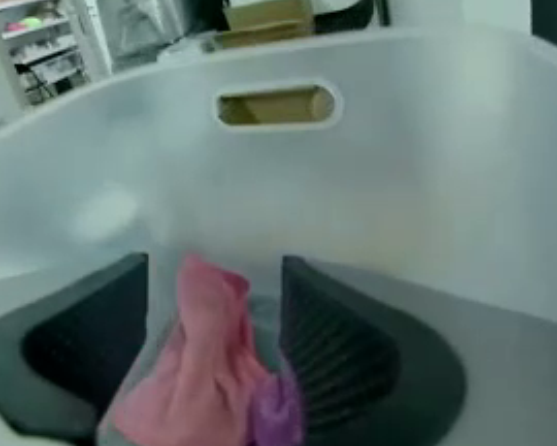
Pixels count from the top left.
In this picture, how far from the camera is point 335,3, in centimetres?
The z-distance from the camera to point 335,3 is 85.6cm.

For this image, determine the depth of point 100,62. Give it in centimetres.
Relative to the camera, point 100,62 sits at a depth of 195.0cm.

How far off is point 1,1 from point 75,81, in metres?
The Euclidean distance from point 75,81 to point 1,1 measures 1.896m.

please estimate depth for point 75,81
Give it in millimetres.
The distance between the lens and point 75,81 is 3070mm.

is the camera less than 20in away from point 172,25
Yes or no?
no

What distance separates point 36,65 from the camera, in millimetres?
The z-distance from the camera to point 36,65 is 3390mm.

